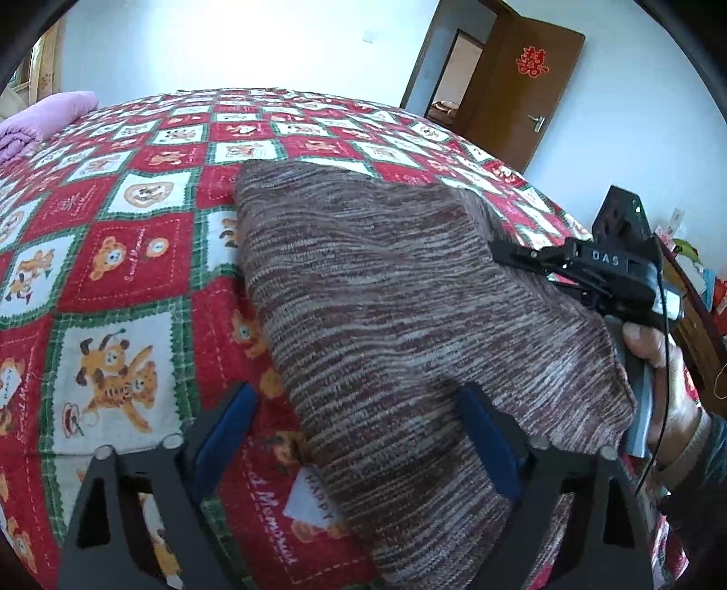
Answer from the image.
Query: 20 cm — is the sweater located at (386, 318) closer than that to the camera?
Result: yes
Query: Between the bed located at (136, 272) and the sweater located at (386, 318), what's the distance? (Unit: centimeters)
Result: 15 cm
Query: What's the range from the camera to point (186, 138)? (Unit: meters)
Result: 0.28 m
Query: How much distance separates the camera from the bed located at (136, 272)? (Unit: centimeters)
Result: 13 cm
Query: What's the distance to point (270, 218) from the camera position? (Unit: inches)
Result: 6 in
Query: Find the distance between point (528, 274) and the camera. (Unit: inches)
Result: 9 in
